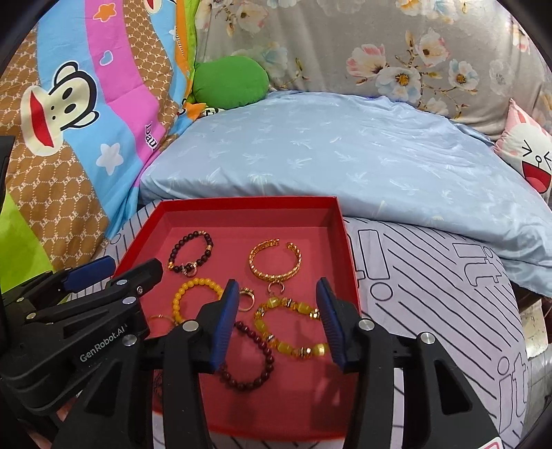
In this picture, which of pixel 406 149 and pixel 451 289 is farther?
pixel 406 149

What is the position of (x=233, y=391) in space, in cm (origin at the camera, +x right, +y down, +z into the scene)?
(-3.6, 13.3, 14.1)

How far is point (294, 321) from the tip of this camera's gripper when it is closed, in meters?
0.08

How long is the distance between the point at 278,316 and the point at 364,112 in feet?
2.43

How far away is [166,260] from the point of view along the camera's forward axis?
253 mm

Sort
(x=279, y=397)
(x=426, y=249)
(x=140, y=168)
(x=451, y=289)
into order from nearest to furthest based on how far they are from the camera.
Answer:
(x=279, y=397)
(x=451, y=289)
(x=426, y=249)
(x=140, y=168)

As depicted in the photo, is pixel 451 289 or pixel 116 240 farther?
pixel 116 240

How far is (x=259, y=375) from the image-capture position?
0.15 metres

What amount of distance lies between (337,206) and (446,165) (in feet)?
1.15

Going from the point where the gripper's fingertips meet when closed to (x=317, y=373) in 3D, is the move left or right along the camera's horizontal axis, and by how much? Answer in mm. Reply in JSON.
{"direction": "right", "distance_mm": 33}

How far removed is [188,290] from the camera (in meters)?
0.22

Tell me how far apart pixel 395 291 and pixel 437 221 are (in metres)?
0.14

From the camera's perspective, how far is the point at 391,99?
0.75m

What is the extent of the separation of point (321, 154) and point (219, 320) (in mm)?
354

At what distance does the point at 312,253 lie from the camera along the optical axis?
0.25 m

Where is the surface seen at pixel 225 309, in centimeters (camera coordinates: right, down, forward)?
(-2.3, 3.5, 9.1)

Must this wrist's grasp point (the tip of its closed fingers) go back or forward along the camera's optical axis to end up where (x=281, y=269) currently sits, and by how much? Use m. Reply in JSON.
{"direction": "forward", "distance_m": 0.105}

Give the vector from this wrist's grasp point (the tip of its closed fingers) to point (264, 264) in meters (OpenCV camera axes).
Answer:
(-0.016, -0.001, 0.113)

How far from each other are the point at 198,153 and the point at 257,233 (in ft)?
0.84

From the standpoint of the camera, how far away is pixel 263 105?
0.73 m

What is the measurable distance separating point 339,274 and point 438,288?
13.0 cm

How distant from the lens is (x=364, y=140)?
16.84 inches

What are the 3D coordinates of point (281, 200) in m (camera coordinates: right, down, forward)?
(0.006, -0.038, 0.255)

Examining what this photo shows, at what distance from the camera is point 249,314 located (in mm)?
198

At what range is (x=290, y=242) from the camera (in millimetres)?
261

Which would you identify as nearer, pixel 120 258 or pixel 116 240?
pixel 120 258

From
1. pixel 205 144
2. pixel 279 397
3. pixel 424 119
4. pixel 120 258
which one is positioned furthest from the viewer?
pixel 424 119
